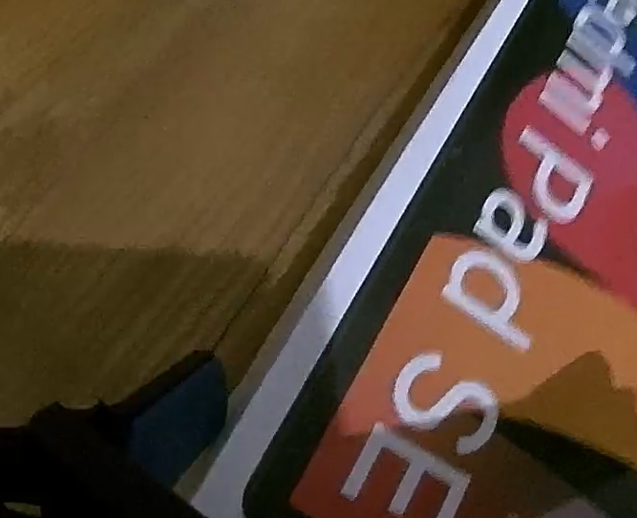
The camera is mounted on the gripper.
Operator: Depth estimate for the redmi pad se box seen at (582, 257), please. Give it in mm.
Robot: 191 mm
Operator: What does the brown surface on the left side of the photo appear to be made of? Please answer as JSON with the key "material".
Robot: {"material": "wood"}
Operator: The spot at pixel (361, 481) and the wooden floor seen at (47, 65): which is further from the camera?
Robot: The wooden floor seen at (47, 65)
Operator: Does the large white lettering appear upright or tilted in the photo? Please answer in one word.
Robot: Tilted
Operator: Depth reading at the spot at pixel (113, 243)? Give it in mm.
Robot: 199 mm
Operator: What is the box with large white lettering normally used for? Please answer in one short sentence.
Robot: It is normally used to package and protect a tablet.
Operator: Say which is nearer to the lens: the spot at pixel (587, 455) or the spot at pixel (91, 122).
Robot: The spot at pixel (587, 455)
